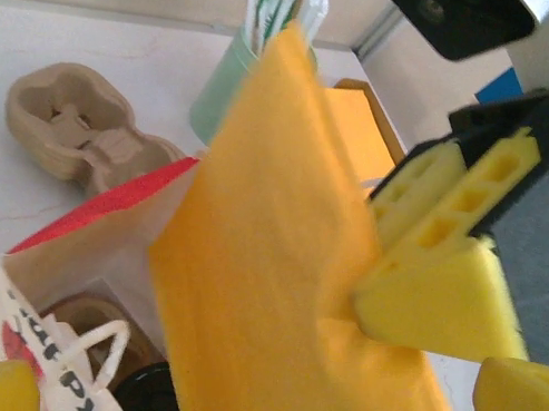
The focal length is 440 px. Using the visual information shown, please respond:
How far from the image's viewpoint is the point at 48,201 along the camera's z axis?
44.1 cm

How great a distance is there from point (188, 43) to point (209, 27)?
0.09m

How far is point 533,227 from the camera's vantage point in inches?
3.98

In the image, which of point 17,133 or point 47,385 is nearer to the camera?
point 47,385

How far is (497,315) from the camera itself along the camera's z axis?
10.0cm

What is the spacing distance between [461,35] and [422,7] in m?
0.02

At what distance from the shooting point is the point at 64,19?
56.7cm

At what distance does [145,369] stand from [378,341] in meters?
0.23

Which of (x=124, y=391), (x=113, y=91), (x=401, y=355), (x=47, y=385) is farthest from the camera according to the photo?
(x=113, y=91)

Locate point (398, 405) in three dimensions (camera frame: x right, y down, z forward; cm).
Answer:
(3.4, 5.5, 12.1)

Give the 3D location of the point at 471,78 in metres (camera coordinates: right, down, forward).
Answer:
(0.356, -0.230, 0.819)

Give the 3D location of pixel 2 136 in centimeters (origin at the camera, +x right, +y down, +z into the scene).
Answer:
(-28.9, -7.4, 44.8)

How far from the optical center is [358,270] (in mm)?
131

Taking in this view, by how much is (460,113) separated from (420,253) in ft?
0.25

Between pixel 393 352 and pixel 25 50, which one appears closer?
pixel 393 352

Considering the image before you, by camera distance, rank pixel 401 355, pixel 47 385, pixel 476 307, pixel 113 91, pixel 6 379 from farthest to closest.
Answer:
pixel 113 91 > pixel 47 385 > pixel 401 355 > pixel 476 307 > pixel 6 379

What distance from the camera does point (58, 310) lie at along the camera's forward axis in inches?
14.17

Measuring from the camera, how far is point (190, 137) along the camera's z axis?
584mm

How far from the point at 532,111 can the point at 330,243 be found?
6.8cm

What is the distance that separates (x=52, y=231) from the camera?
17.7cm

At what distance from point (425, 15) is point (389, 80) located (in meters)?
0.85

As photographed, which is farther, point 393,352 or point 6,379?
point 393,352

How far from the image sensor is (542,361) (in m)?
0.10
